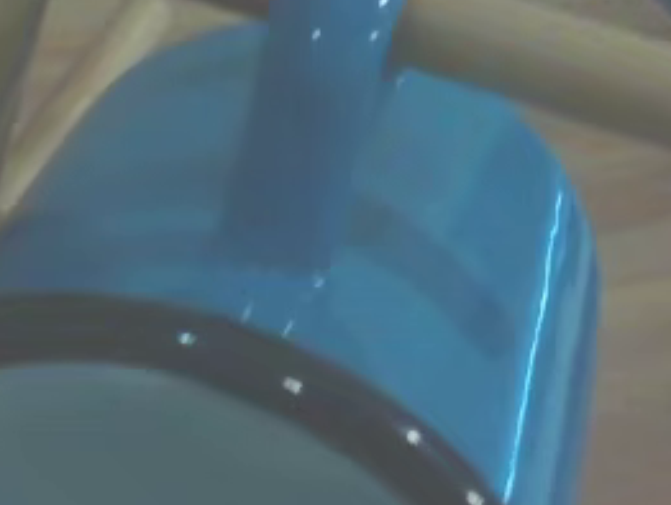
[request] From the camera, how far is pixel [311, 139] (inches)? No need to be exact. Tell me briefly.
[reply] Pixel [311, 139] appears at a camera distance of 6 in.
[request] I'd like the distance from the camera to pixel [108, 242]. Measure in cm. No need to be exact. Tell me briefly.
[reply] The distance between the lens and pixel [108, 242] is 16 cm.
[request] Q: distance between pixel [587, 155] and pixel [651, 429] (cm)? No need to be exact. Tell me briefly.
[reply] Measured in 3D, the distance from pixel [587, 155] to pixel [651, 429] is 12 cm.
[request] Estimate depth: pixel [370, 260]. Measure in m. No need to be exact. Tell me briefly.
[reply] Pixel [370, 260] sits 0.16 m from the camera.
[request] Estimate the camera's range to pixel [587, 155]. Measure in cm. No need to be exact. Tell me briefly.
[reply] Pixel [587, 155] lies at roughly 56 cm from the camera.
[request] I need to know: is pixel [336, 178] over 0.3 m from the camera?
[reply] No
